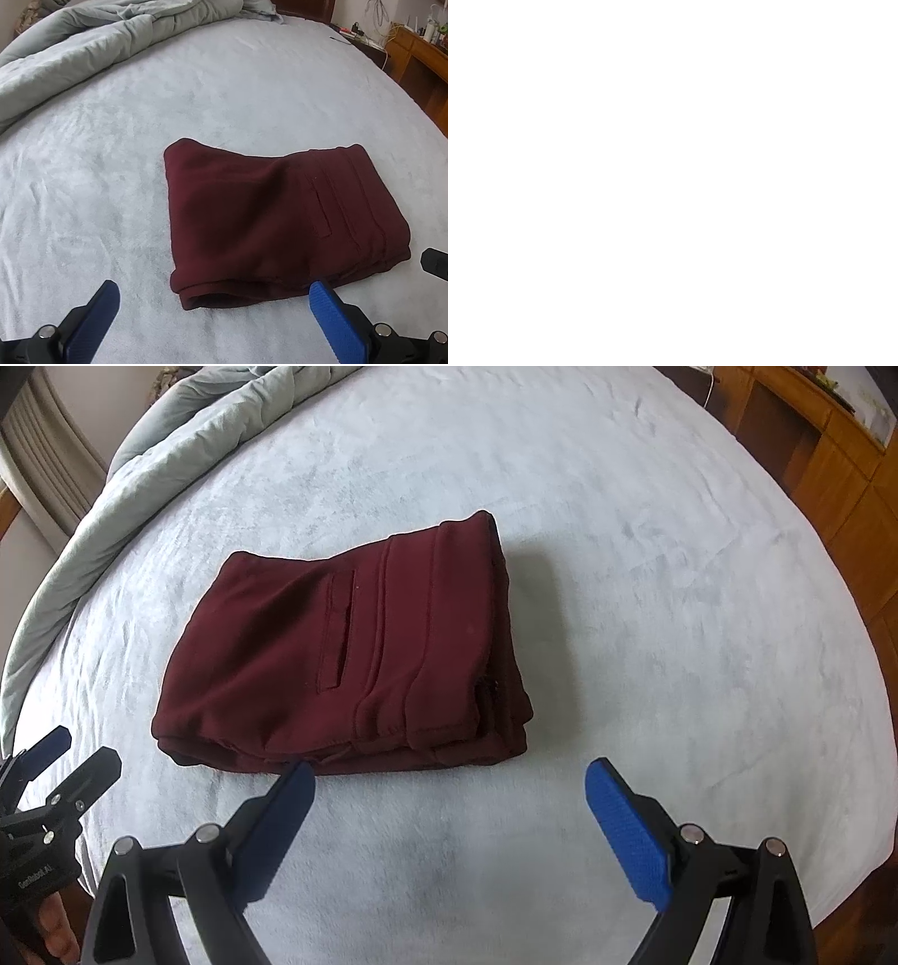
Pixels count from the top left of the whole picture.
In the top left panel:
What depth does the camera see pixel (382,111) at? 56.8 cm
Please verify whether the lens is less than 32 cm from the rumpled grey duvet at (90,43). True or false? false
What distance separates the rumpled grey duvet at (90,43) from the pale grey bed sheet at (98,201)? 54.7 cm
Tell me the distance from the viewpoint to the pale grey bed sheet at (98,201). 30.4 cm
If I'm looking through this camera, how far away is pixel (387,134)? 48.6 cm
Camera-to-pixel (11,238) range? 24.0 cm
